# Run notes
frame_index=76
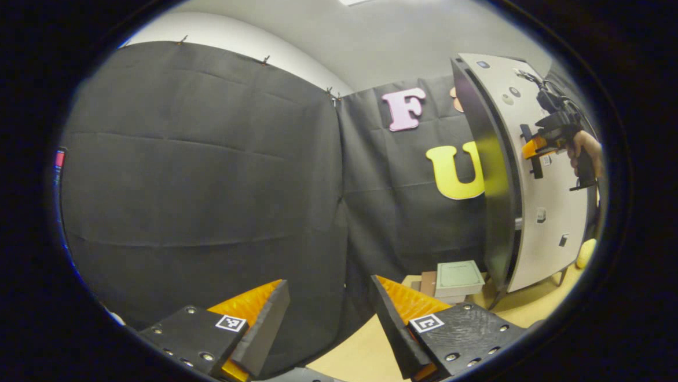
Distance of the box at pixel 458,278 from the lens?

around 20.6 in

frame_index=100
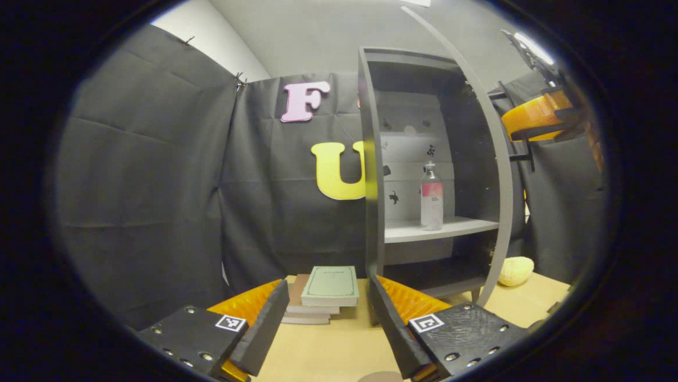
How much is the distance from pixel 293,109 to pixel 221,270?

around 45.1 in

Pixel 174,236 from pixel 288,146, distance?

around 30.7 in

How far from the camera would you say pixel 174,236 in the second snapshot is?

around 21.3 in

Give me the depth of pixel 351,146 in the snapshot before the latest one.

around 45.8 in

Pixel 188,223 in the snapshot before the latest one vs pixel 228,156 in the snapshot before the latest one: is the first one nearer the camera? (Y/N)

Y

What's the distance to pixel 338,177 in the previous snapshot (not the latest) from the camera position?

around 45.0 in

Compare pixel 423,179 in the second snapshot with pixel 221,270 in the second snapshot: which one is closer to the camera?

pixel 423,179 in the second snapshot

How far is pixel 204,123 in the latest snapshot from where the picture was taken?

around 29.5 in

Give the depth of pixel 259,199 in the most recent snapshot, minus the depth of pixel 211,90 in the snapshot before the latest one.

15.0 in

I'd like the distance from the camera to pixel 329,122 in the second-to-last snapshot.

around 46.5 in

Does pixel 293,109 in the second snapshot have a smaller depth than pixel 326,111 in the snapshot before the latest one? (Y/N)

Y

